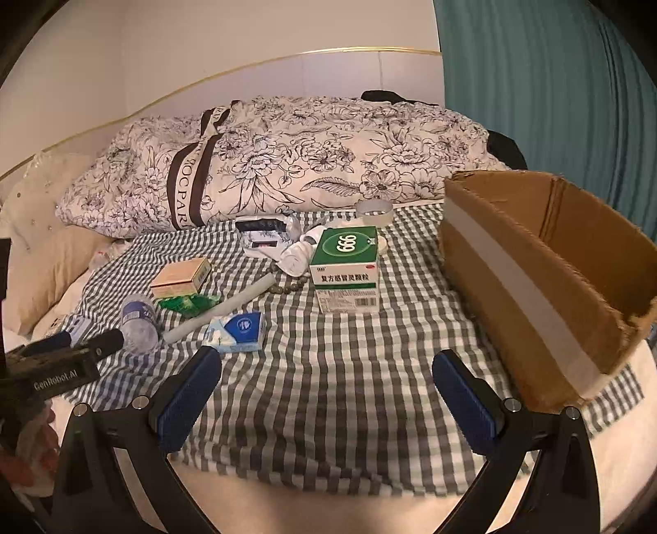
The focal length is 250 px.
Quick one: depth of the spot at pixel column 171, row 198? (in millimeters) 573 millimeters.
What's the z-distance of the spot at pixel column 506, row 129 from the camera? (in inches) 40.0 inches.
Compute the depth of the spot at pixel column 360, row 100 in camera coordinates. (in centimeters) 75.0 centimeters.
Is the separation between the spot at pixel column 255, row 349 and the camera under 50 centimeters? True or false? True.
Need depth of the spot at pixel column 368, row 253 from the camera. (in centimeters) 28.3 centimeters.
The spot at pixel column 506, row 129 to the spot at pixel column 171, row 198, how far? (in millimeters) 1653 millimeters.
